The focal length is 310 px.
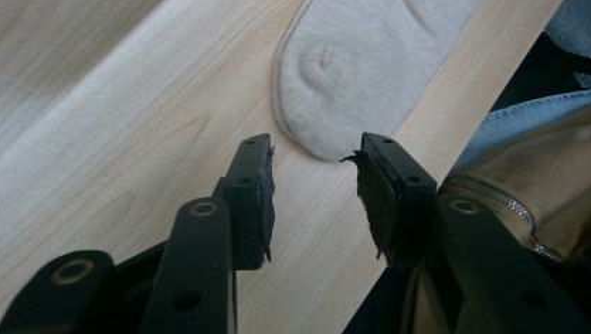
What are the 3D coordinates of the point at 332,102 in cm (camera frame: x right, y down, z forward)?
(2.0, -3.4, 16.4)

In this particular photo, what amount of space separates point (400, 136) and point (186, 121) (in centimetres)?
11.6

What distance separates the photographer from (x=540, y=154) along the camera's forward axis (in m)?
0.241

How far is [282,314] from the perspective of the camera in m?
0.154

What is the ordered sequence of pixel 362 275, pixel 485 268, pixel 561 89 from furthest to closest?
pixel 561 89, pixel 362 275, pixel 485 268

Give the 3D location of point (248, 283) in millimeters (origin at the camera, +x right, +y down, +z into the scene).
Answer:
(-23, 57, 150)

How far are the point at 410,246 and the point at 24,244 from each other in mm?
148

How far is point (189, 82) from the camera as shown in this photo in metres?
0.145

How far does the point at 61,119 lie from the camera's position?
0.427 feet

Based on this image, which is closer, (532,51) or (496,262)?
(496,262)

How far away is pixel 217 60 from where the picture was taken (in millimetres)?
149

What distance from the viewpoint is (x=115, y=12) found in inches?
5.40

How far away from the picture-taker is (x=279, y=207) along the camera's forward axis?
0.156 metres

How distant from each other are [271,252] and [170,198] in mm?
55

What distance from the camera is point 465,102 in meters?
0.191

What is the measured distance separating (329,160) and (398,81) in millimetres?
63

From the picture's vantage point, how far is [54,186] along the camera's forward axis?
0.422 feet

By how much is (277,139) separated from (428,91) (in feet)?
0.320

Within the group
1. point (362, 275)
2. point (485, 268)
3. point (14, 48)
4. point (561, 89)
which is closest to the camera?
point (485, 268)

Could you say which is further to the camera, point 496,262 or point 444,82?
point 444,82

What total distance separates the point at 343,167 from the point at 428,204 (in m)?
0.092

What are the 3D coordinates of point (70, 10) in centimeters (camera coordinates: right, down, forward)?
(-9.8, -6.8, 13.2)

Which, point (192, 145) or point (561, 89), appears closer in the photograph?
point (192, 145)
